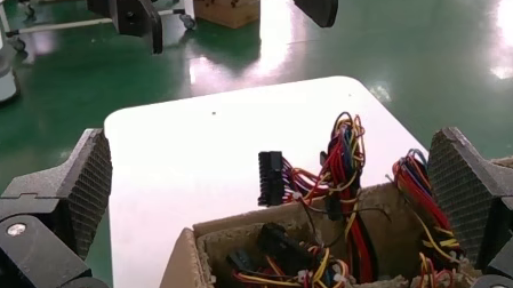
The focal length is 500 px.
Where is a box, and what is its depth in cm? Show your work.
Position in the image: (225, 2)
Edge pixels: (193, 6), (259, 6)
Size in the image = 259 - 193 = 66 px
Physical size ≈ 43.1 cm
Distance = focal length * physical size / size in the image = 500 * 43.1 / 66 = 326.5 cm
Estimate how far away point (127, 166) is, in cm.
88.2
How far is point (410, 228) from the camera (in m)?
0.439
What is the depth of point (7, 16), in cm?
335.8
